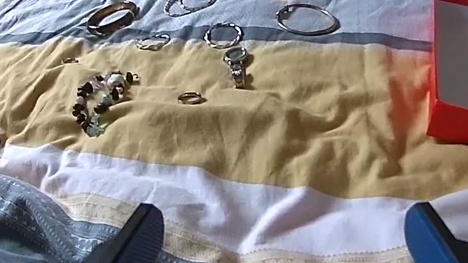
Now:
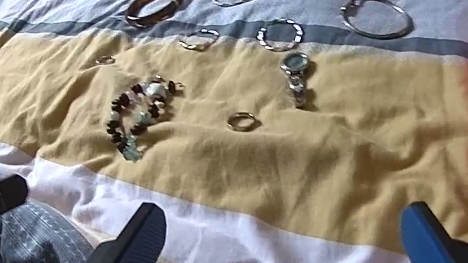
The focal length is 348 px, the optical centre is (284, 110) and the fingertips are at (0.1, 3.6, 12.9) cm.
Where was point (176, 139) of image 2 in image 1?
[134, 113]
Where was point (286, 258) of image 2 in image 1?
[230, 201]
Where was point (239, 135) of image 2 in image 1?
[187, 106]
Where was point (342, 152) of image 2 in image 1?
[275, 115]
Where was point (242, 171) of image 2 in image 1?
[190, 135]
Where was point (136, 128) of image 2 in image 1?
[99, 108]
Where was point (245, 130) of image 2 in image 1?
[193, 103]
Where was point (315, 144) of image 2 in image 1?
[252, 110]
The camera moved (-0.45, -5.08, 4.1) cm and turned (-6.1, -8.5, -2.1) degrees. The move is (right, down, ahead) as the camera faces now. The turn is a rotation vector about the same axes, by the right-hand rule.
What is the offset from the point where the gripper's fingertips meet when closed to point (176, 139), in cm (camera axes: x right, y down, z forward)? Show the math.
Same point in image 1: (134, 113)
Lens distortion: large, but it has little effect on this depth
With the camera's turn undone = (134, 113) rotated by (6.1, 8.5, 2.1) degrees = (192, 72)
Parallax in y = 72 - 139 = -67 px
Pixels from centre = 72 - 110 = -38 px
Depth = (focal length × move down - pixels from centre × move ahead) / parallax = (348 × (-5.08) - (-38) × 4.1) / (-67) = (-1767.84 - (-155.8)) / (-67) = -1612.04 / (-67) = 24.1 cm
Right of the camera ≈ -7.7 cm
Down from the camera ≈ 2.0 cm
Offset = (right, down, depth) - fingertips = (-7.7, 2.0, 24.1) - (0.1, 3.6, 12.9) = (-7.8, -1.6, 11.2) cm
Between the fingers? no
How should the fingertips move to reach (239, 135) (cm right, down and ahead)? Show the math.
Same point in image 1: (187, 106)
Lens distortion: small
With the camera's turn undone = (187, 106) rotated by (6.1, 8.5, 2.1) degrees = (241, 67)
Parallax in y = 67 - 135 = -68 px
Pixels from centre = 67 - 110 = -43 px
Depth = (focal length × move down - pixels from centre × move ahead) / parallax = (348 × (-5.08) - (-43) × 4.1) / (-68) = (-1767.84 - (-176.3)) / (-68) = -1591.54 / (-68) = 23.4 cm
Right of the camera = (x - centre x) × depth / focal length = (239 - 284) × 23.4 / 348 = -3.0 cm
Down from the camera = (y - centre y) × depth / focal length = (135 - 110) × 23.4 / 348 = 1.7 cm
Offset = (right, down, depth) - fingertips = (-3.0, 1.7, 23.4) - (0.1, 3.6, 12.9) = (-3.1, -1.9, 10.5) cm
Between the fingers? no
